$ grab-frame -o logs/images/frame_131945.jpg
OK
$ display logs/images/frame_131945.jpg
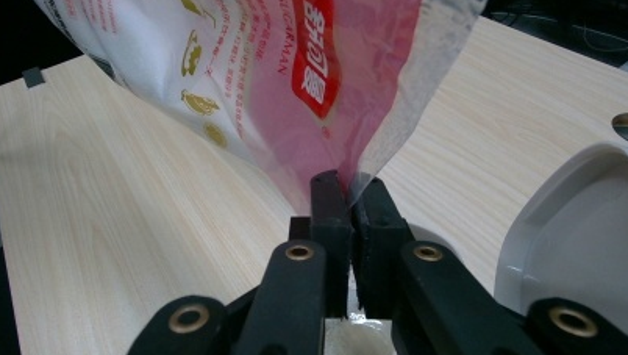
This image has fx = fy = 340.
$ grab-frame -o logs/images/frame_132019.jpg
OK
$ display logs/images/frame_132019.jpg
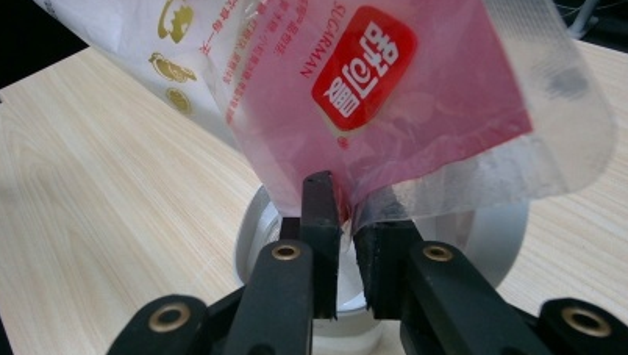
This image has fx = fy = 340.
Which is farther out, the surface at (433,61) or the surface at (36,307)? the surface at (36,307)
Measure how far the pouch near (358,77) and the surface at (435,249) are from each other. approx. 4.2 cm
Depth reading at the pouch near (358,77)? approx. 7.6 cm
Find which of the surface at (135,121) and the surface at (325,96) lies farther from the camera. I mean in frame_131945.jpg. the surface at (135,121)
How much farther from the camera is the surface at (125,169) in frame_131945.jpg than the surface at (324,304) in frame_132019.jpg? 25.1 cm
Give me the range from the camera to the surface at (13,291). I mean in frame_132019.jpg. approx. 27.2 cm
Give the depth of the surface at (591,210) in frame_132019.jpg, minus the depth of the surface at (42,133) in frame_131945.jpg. -11.1 cm
